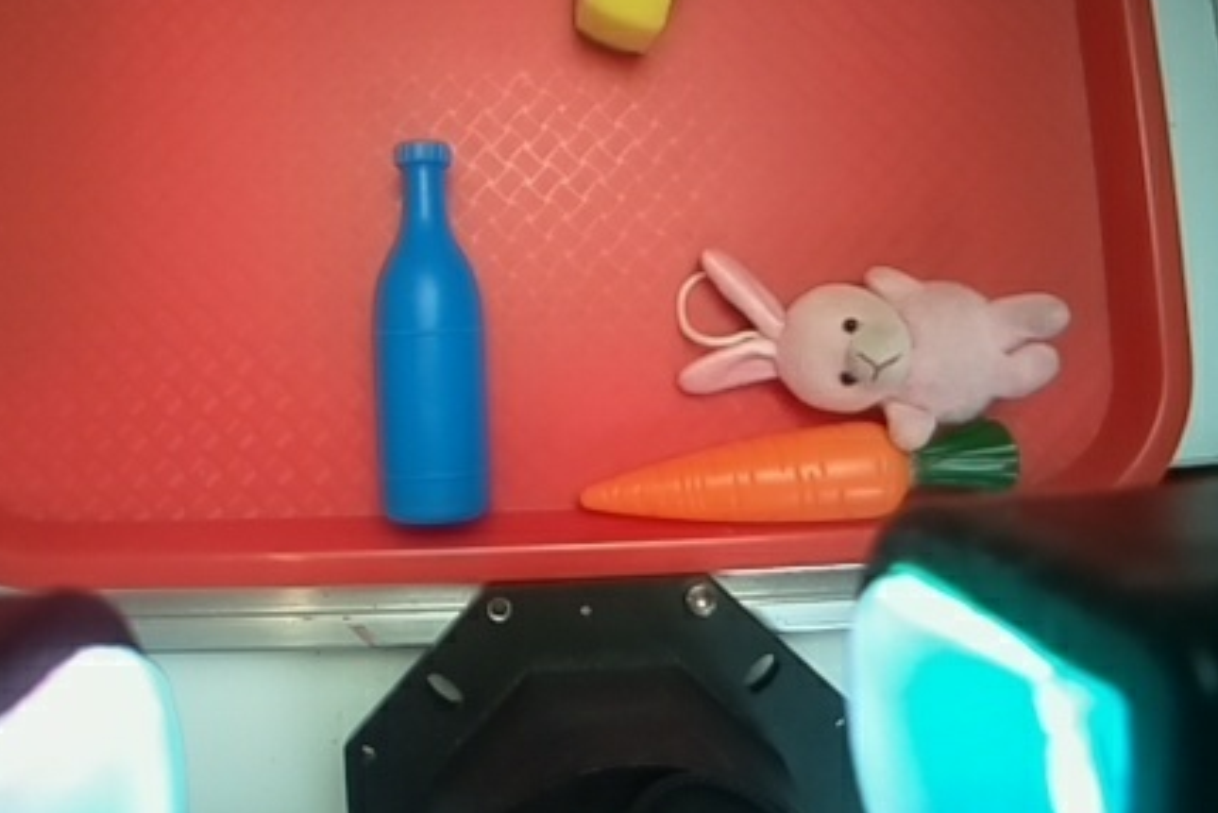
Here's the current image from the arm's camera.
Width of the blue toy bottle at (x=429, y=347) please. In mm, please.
Something like 31 millimetres.

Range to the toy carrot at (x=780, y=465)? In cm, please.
Around 28.1 centimetres.

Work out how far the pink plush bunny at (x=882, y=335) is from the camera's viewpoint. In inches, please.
The camera is 11.0 inches from the pink plush bunny at (x=882, y=335).

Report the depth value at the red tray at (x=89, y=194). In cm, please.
About 29.6 centimetres from the camera.

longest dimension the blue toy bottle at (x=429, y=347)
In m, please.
That's around 0.115 metres.

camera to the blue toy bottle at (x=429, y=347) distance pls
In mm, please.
About 277 millimetres.

